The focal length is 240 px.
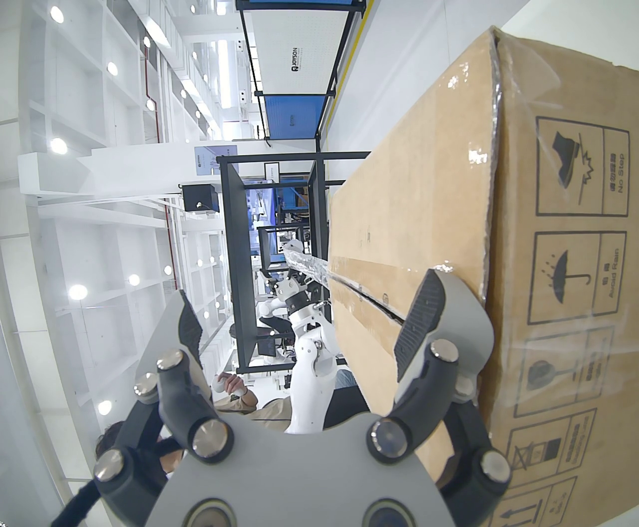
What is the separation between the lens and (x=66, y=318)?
2.658 meters

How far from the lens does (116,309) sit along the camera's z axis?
3.432 metres

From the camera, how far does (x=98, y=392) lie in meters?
2.953

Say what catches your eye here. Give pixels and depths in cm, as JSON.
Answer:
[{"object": "box", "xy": [424, 199], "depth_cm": 11.6}]

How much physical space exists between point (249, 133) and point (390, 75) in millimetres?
4294

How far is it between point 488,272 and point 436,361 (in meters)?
0.039

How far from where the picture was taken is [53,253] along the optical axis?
2.570 meters

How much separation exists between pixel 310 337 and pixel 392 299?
410 mm

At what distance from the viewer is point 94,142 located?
3.004m

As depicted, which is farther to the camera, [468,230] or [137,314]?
[137,314]

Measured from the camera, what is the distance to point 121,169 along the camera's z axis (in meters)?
3.163

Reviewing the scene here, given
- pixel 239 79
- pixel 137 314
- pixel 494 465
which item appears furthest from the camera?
pixel 239 79

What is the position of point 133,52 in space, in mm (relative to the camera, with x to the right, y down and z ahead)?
(-2941, -3425, 3472)

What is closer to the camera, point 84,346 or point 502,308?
point 502,308

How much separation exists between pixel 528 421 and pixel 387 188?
0.136 m

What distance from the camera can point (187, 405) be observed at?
62 millimetres

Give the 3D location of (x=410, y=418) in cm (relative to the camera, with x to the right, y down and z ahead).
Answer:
(2.3, 3.8, 5.9)

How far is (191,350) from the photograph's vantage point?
86 millimetres
